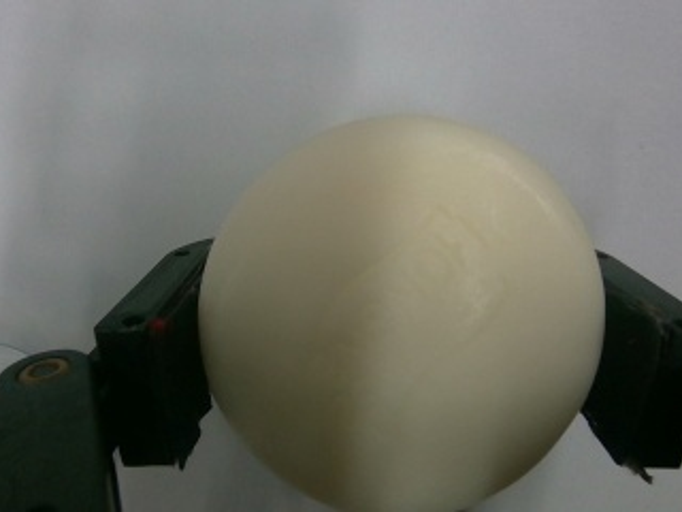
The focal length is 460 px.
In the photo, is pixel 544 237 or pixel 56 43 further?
pixel 56 43

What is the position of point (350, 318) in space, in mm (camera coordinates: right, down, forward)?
(1, 9, 65)

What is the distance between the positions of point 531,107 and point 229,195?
0.072m

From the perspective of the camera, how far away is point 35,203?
107mm

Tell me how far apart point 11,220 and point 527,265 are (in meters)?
0.112

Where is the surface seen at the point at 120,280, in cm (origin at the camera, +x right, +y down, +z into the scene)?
(-5.2, 0.6, 10.9)

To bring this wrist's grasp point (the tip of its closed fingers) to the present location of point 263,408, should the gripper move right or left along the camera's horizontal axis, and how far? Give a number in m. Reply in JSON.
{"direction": "left", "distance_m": 0.021}

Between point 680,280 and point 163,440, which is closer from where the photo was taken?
point 163,440

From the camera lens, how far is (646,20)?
0.103 metres

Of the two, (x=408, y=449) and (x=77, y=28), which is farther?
(x=77, y=28)

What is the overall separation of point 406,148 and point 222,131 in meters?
0.054

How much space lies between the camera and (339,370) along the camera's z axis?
0.066m

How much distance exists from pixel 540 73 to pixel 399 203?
63mm

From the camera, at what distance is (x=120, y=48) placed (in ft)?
0.343

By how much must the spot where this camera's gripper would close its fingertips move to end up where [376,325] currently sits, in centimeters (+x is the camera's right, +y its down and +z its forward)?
(-0.5, 0.2, -4.9)

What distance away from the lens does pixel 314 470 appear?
6.8 centimetres

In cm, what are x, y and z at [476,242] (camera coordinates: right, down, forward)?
(1.9, -0.2, 6.5)

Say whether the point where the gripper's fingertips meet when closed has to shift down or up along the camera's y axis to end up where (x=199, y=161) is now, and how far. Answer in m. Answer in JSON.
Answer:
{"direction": "up", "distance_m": 0.029}

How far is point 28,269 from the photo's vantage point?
0.108 meters

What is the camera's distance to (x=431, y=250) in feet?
0.211

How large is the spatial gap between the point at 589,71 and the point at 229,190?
3.39 inches

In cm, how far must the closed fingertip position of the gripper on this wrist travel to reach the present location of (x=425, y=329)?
4.9

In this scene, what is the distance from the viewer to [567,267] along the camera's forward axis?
0.068m

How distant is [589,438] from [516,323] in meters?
0.067

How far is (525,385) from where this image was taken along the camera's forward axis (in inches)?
2.58
